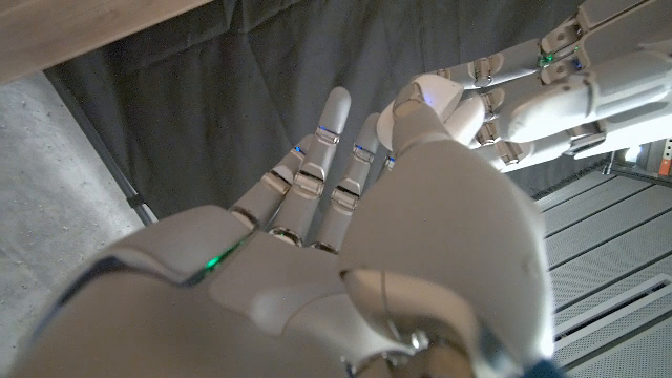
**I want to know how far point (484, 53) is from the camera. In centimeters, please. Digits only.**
63.5

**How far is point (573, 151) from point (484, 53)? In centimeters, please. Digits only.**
63.6

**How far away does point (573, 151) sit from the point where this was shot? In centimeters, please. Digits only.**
15.2

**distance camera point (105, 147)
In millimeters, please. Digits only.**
515

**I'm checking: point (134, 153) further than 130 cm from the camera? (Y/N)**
N

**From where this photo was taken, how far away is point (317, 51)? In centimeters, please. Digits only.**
52.4

